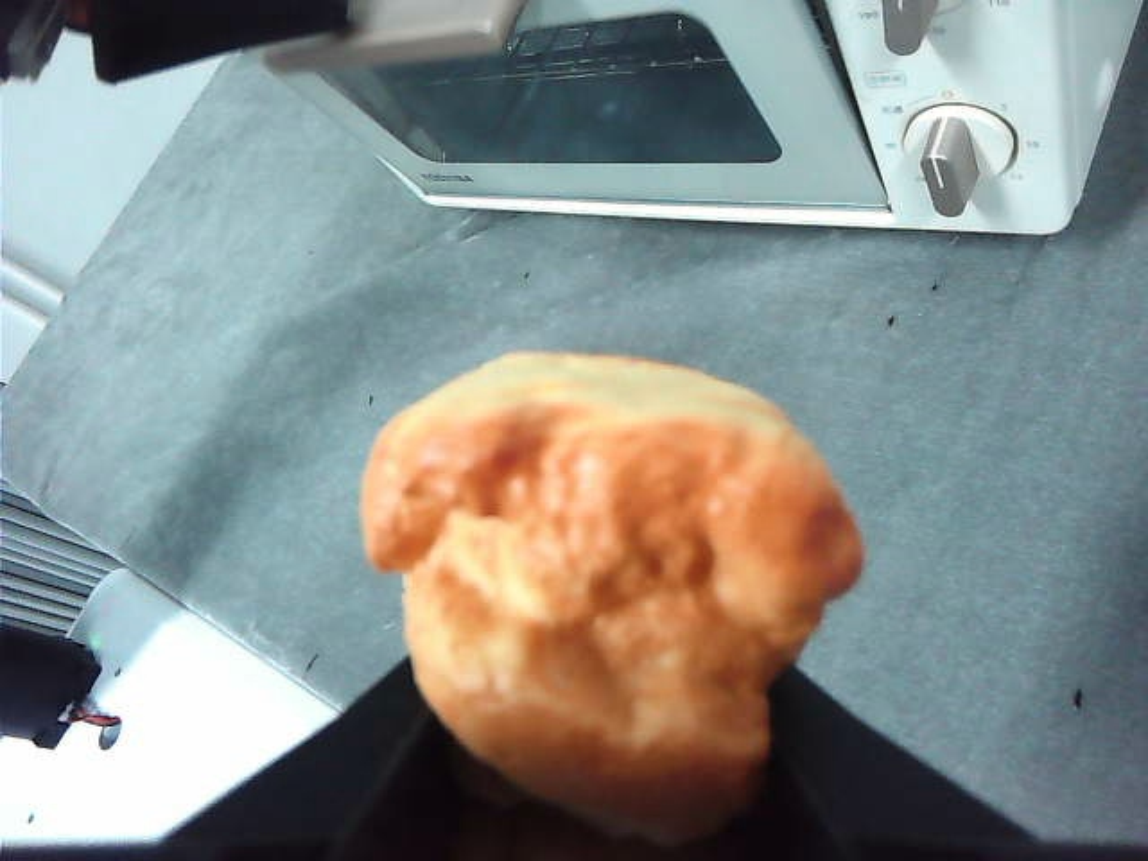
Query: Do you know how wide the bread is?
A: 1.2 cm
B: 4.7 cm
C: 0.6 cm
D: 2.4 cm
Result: B
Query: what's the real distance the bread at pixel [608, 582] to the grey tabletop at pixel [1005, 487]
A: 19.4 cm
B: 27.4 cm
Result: B
